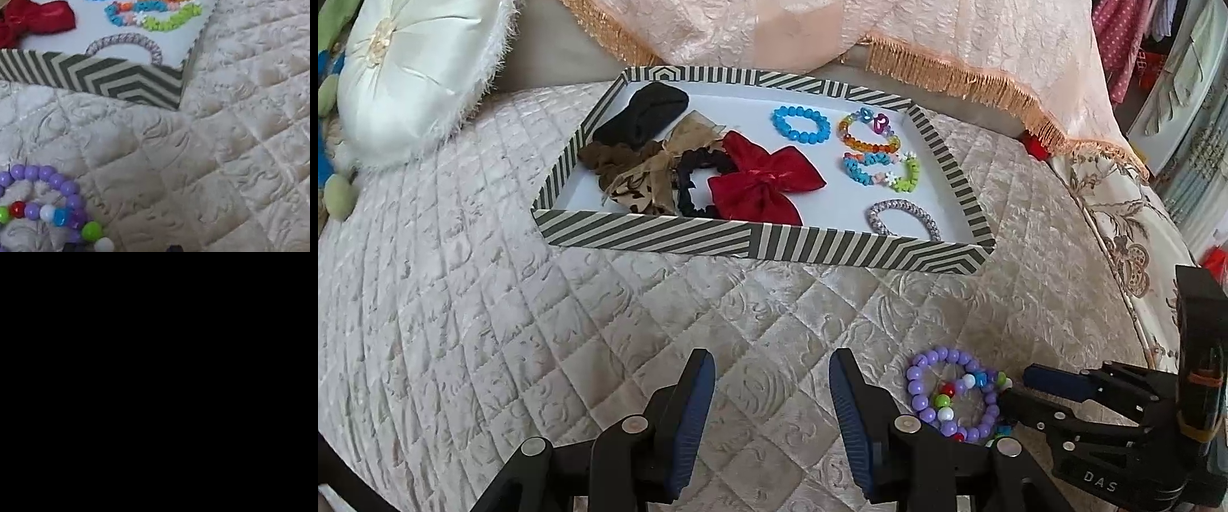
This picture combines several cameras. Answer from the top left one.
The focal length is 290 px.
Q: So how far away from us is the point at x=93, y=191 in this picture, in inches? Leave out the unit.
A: 5.8
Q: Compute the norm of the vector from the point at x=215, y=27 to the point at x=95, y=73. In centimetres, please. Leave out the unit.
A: 13.4
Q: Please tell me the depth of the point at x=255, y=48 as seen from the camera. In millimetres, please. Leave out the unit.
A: 231
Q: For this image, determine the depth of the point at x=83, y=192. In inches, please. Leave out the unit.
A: 5.8
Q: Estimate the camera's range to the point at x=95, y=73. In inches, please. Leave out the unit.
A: 7.0
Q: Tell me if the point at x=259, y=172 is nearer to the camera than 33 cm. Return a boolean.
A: True
